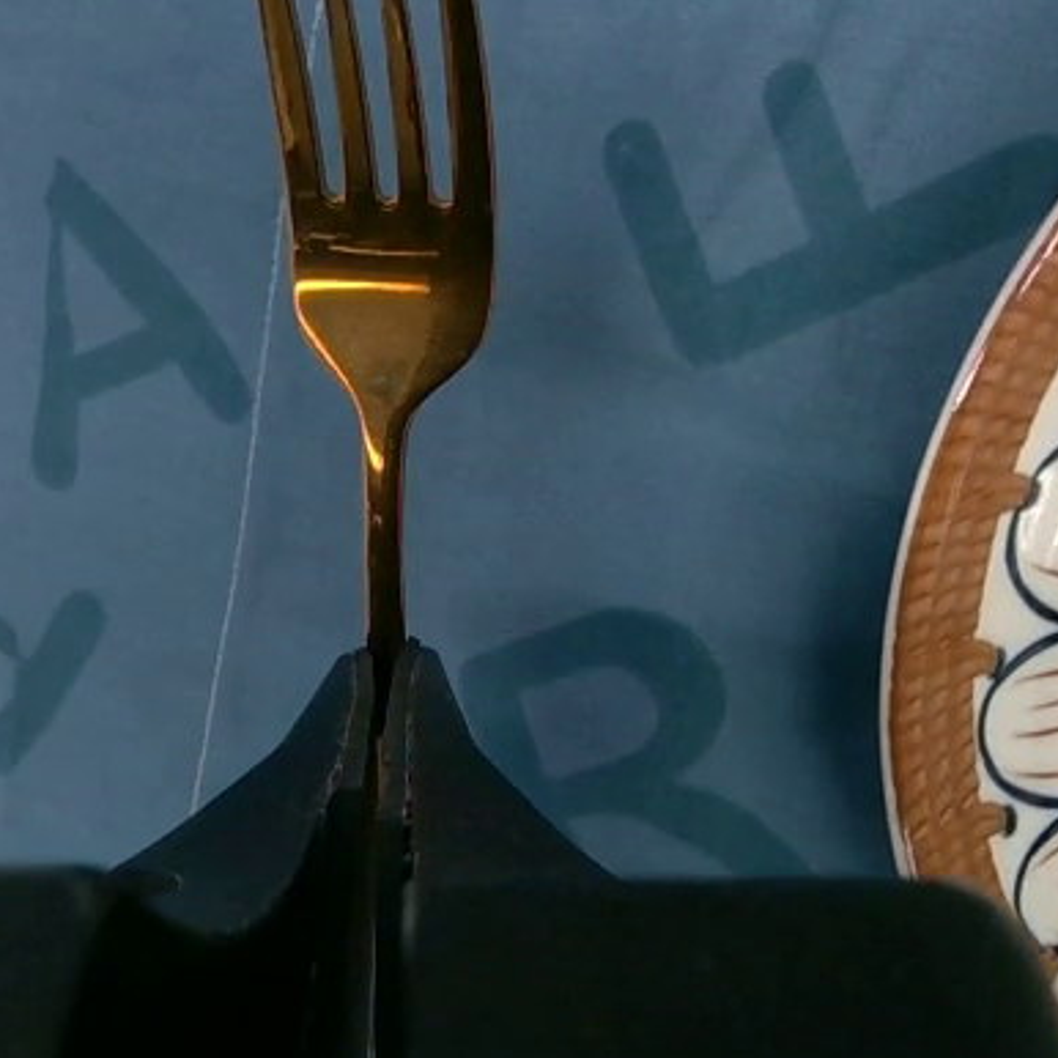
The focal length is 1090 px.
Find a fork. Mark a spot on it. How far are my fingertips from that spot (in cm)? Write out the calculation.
Where the fingertips would meet: at (391, 672), depth ≈ 14.9 cm
Fork: at (390, 269), depth ≈ 12.1 cm
Ahead = object depth − fingertip depth = 12.1 − 14.9 = -2.8 cm
Right of the fingertips ≈ 0.1 cm
Down from the fingertips ≈ -4.8 cm
Straight-line distance = √(ahead² + right² + down²) = √((-2.8)² + 0.1² + (-4.8)²) = 5.6 cm
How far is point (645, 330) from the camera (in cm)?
16.3
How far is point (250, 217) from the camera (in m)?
0.183
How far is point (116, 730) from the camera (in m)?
0.217
